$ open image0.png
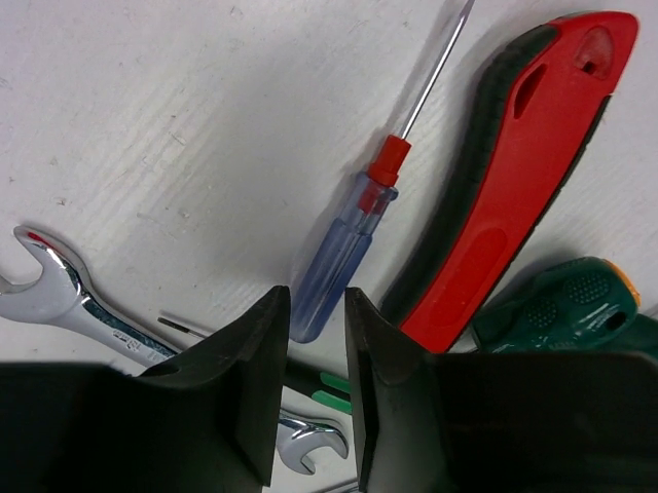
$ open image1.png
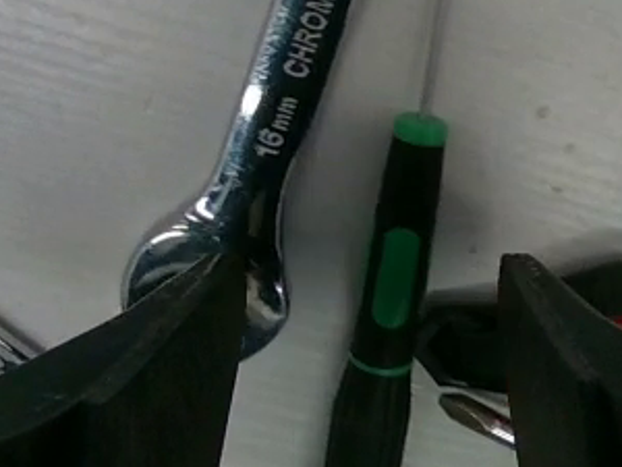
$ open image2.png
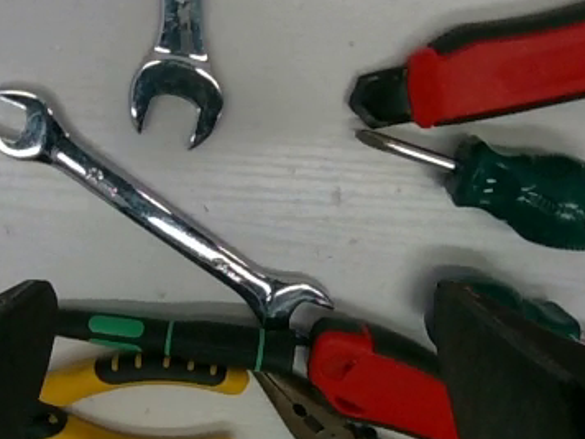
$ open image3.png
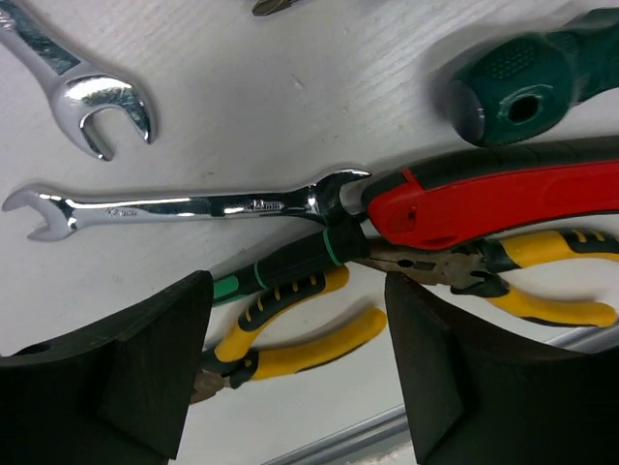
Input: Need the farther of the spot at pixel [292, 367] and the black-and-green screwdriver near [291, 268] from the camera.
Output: The spot at pixel [292, 367]
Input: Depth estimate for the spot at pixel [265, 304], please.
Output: 17.4 centimetres
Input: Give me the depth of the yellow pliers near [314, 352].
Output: 19.9 centimetres
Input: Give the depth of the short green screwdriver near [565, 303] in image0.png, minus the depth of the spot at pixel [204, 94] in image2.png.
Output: -7.4 centimetres
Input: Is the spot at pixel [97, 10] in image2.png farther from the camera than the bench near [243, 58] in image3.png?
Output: Yes
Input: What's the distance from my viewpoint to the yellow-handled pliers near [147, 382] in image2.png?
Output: 24.4 centimetres
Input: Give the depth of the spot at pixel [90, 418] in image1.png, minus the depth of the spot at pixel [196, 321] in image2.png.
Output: -16.1 centimetres
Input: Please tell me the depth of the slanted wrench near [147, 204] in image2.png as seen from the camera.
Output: 22.9 centimetres
